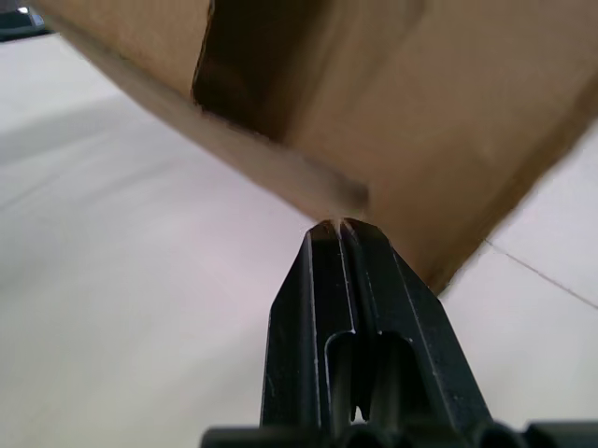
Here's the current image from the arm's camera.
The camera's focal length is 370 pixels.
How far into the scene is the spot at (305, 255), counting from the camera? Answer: 7.5 centimetres
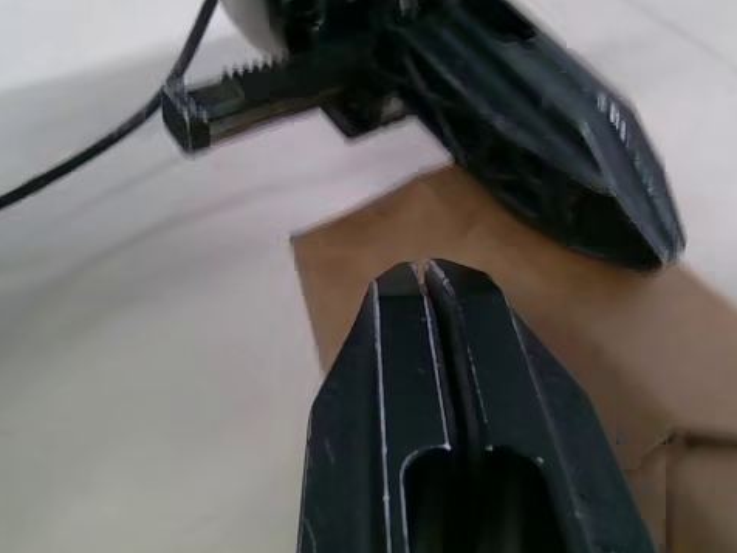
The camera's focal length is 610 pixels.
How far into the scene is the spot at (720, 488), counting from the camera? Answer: 8.3 centimetres
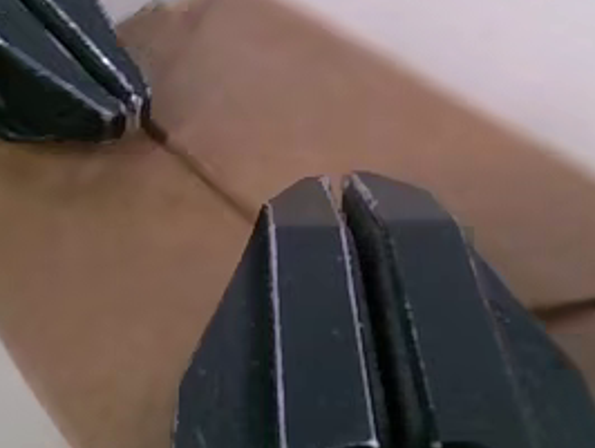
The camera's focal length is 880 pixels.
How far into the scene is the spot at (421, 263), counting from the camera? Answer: 7.3 centimetres
